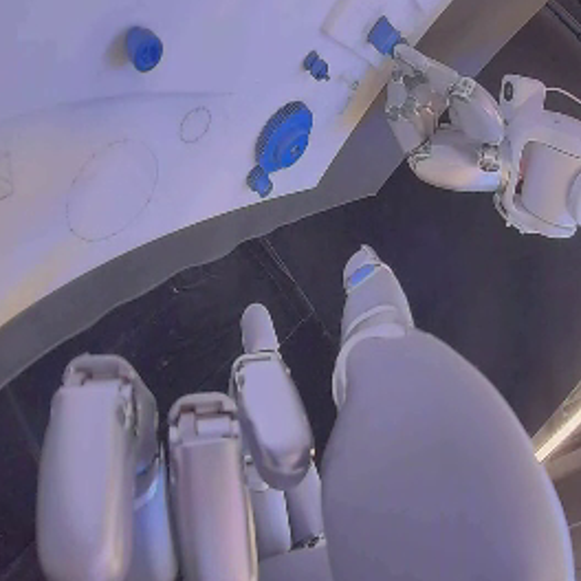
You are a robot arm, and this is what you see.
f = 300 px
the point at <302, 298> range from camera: 42 inches
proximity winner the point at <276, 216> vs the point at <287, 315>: the point at <276, 216>
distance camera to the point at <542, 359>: 34 inches
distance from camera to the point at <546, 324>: 33 inches
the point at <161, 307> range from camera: 31 inches
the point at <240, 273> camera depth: 38 inches
